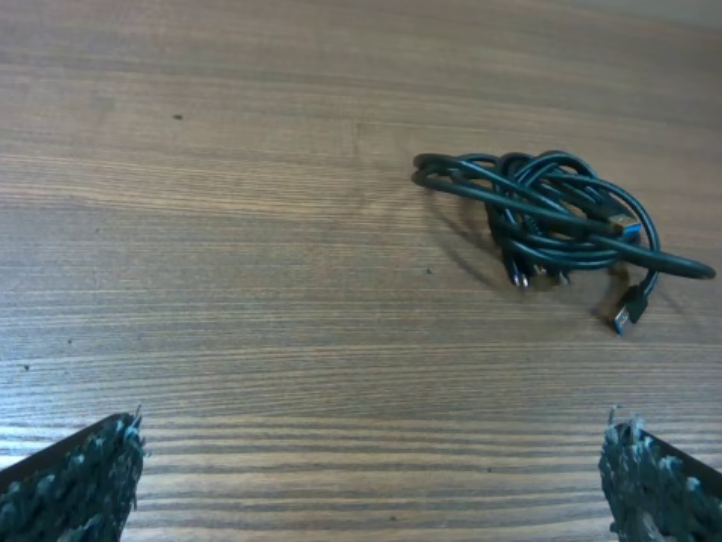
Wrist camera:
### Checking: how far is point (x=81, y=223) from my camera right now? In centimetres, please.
26.3 cm

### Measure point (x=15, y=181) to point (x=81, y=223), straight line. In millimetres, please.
49 mm

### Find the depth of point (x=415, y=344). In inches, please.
9.8 in

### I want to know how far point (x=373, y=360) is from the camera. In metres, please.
0.240 m

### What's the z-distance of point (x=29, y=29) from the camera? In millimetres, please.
362 mm

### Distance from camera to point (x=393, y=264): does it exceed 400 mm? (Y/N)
N

